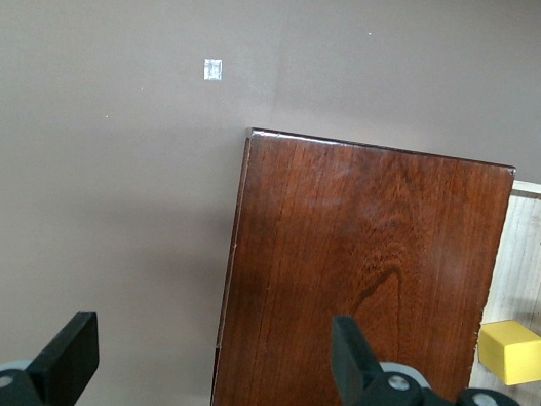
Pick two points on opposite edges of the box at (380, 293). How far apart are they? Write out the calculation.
Real span: about 25.6 cm
Opposite edges: (228, 271), (482, 309)
Apparent span = sqrt((482 - 228)^2 + (309 - 271)^2) = 257 px
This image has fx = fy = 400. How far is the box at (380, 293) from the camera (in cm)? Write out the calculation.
Distance from the camera = focal length * real span / apparent span = 400 * 25.6 / 257 = 39.8 cm
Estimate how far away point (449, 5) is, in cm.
56.5
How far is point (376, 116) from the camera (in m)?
0.58
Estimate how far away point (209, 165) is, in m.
0.58
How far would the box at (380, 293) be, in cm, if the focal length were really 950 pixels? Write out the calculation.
Distance from the camera = focal length * real span / apparent span = 950 * 25.6 / 257 = 94.6 cm
